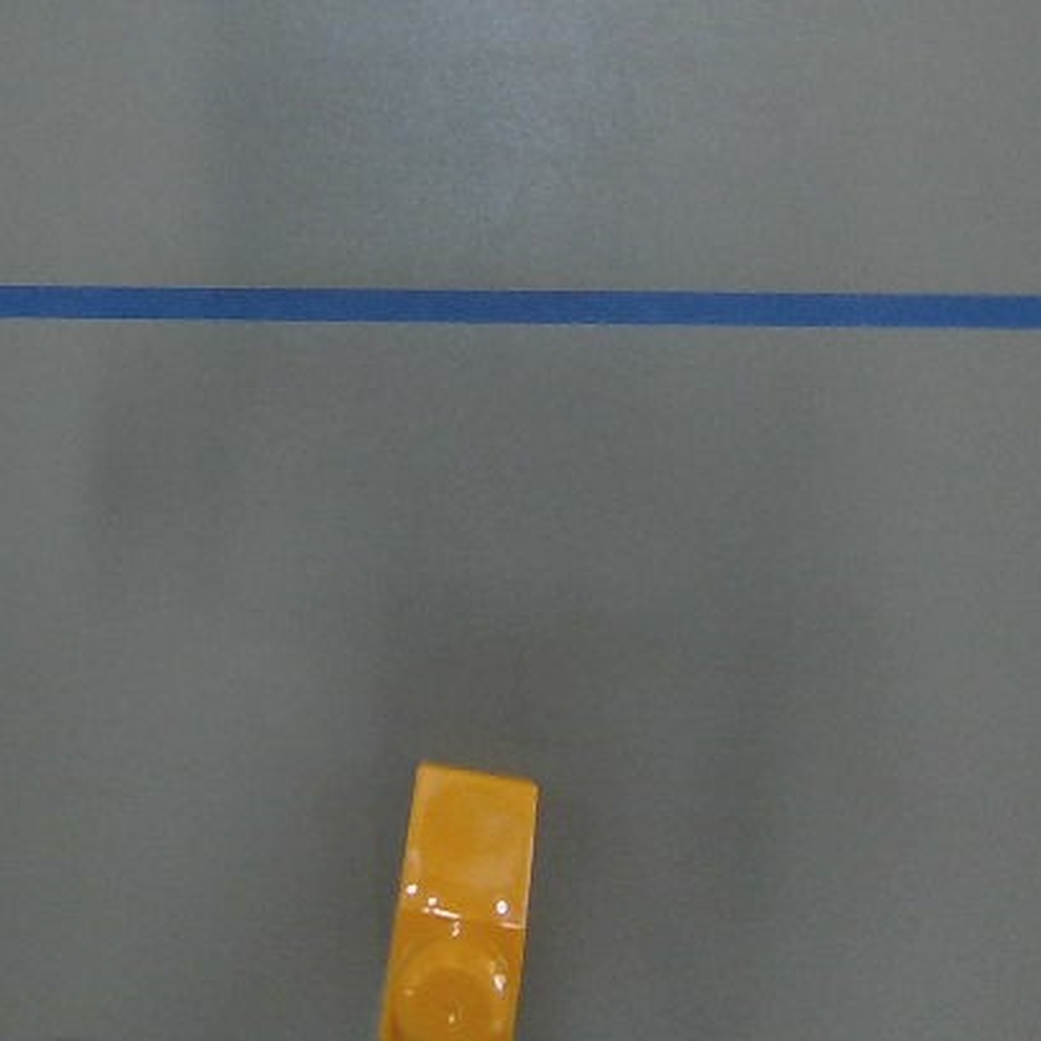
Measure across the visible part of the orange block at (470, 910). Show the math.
Real size ≈ 3.0 cm
Endpoints: (399, 901), (525, 918)
Apparent size = √((525 - 399)² + (918 - 901)²) = 127 px
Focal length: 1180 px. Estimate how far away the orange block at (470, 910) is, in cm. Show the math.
Depth = focal length × real size / apparent size = 1180 × 3.0 / 127 = 27.9 cm
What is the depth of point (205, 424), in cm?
34.4
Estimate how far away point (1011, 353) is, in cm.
33.4
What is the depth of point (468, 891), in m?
0.283
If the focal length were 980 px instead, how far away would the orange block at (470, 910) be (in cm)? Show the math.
Depth = focal length × real size / apparent size = 980 × 3.0 / 127 = 23.1 cm
